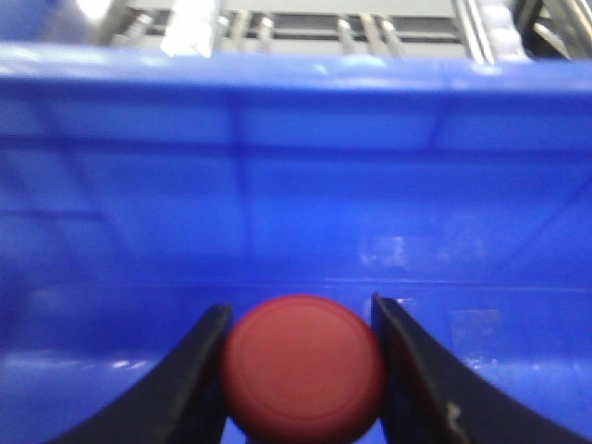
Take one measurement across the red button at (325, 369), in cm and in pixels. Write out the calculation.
Real size ≈ 3.3 cm
Opposite edges: (222, 369), (384, 369)
Size in the image = 384 − 222 = 162 px
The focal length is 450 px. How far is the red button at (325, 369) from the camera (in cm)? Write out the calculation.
Depth = focal length × real size ÷ size in the image = 450 × 3.3 ÷ 162 = 9.2 cm
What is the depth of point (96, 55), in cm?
15.0
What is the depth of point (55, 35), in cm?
39.0
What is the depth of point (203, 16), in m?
0.443
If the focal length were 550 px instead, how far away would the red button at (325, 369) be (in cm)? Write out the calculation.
Depth = focal length × real size ÷ size in the image = 550 × 3.3 ÷ 162 = 11.2 cm
